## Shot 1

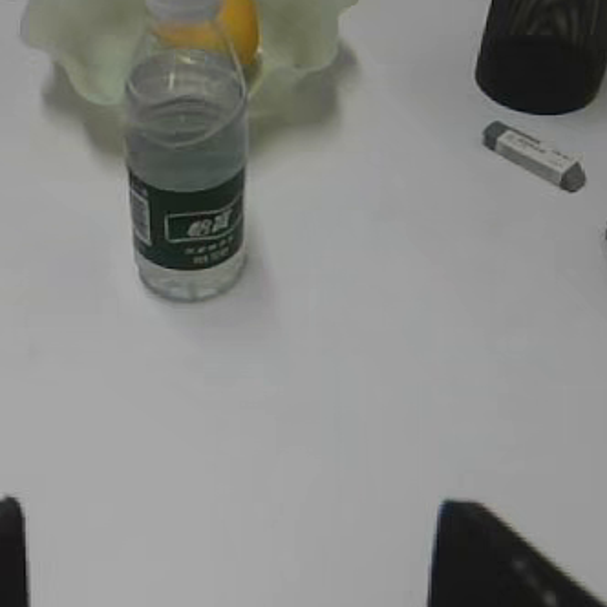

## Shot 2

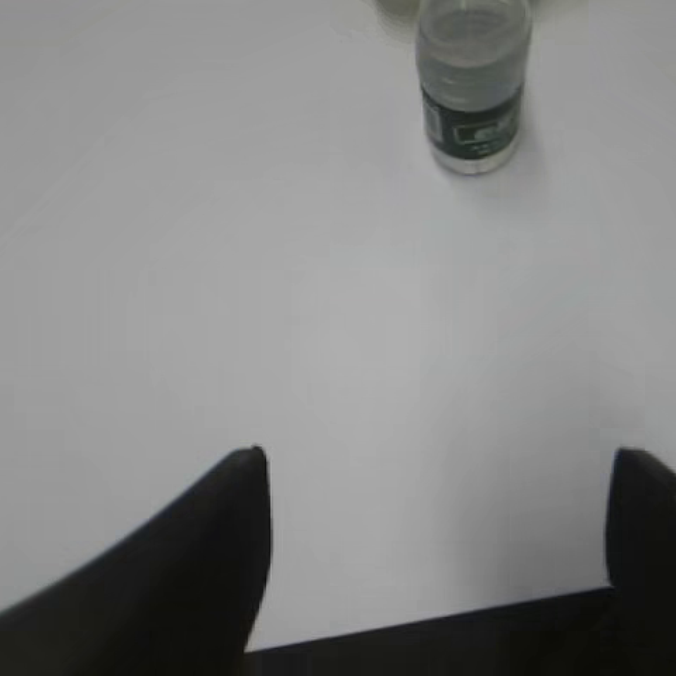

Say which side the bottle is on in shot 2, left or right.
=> right
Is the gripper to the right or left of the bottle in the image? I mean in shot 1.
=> right
